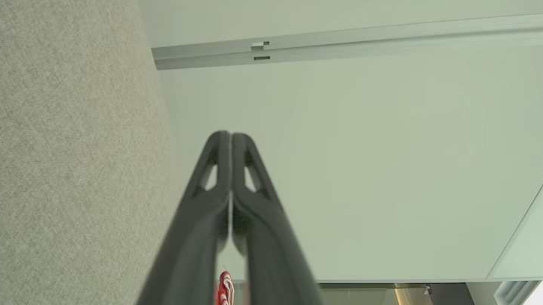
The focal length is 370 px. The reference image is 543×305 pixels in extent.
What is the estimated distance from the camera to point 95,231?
247 millimetres

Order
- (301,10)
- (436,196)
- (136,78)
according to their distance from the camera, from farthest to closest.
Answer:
(436,196)
(301,10)
(136,78)

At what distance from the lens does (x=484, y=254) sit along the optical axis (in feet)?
4.42

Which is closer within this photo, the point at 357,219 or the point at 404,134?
the point at 404,134

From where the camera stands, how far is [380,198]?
3.677 ft

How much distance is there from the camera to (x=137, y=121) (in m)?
0.33

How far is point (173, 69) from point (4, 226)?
0.66 meters

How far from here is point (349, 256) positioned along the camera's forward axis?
133.8 centimetres

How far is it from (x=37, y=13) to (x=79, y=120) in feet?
0.23

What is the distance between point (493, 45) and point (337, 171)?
0.45 meters

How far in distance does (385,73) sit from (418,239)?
0.68 metres

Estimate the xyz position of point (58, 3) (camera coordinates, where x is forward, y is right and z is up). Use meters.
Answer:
(0.202, -0.129, 0.091)

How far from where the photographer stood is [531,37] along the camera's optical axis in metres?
0.77

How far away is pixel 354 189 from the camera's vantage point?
3.586ft

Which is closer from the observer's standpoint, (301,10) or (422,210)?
(301,10)

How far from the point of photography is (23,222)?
0.576ft

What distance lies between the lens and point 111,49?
0.909 ft

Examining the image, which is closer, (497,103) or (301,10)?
(301,10)

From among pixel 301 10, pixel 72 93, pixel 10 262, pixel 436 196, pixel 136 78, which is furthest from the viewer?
pixel 436 196

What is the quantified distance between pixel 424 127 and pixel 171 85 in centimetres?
60.9

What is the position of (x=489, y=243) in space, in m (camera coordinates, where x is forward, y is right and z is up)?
(1.303, 0.704, -0.292)

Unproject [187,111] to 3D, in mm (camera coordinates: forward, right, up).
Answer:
(865, -197, 100)

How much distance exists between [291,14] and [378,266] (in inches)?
39.71
